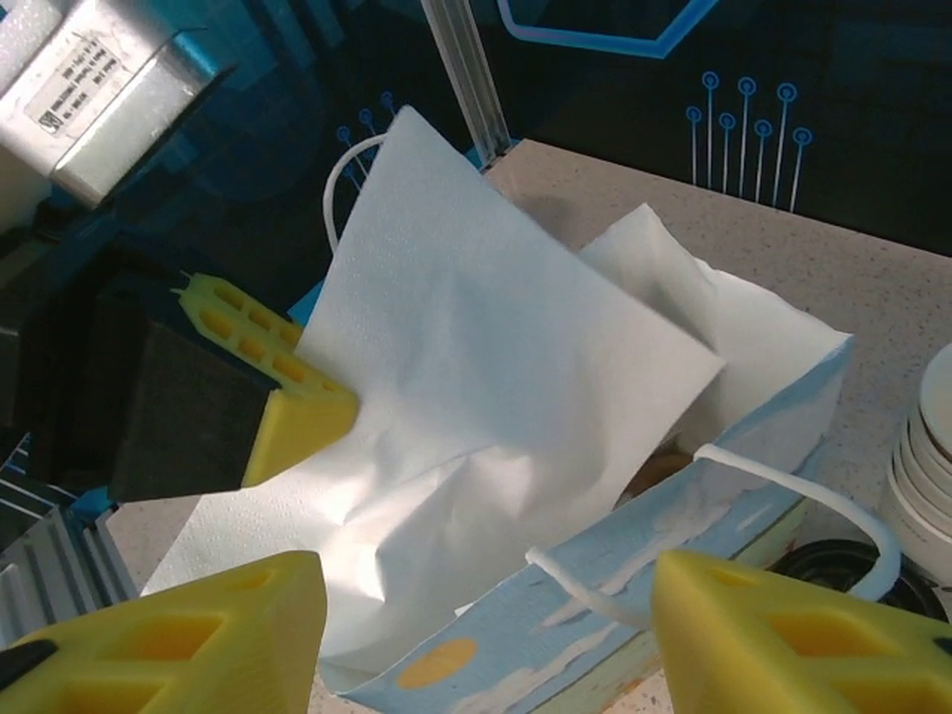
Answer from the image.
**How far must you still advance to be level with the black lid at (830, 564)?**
19.1 cm

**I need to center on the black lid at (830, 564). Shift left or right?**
Right

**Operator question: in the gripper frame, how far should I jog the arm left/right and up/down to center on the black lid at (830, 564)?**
21.0 cm to the right; 19.1 cm down

